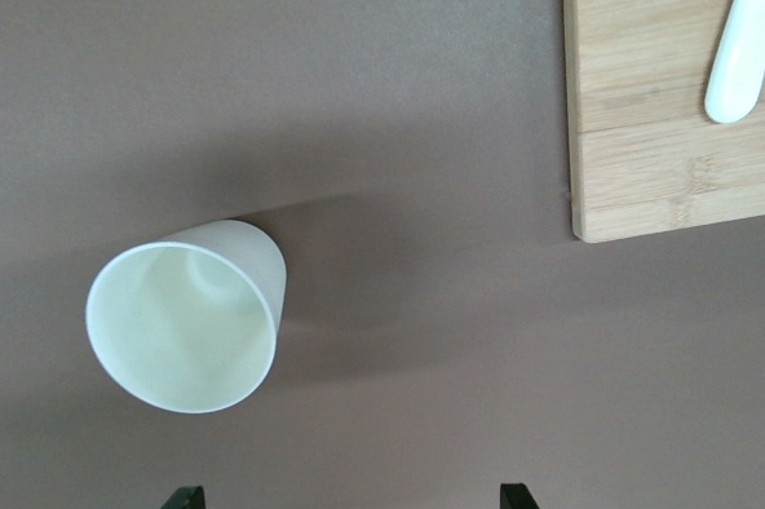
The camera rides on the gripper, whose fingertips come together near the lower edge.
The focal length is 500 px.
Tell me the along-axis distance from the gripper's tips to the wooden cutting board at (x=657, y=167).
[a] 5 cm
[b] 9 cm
b
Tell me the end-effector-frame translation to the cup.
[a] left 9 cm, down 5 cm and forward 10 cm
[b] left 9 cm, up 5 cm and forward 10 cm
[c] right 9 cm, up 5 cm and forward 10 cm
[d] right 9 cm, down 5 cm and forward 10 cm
b
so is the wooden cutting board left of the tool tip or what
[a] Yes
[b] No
b
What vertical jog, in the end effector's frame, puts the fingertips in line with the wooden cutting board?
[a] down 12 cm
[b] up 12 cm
b
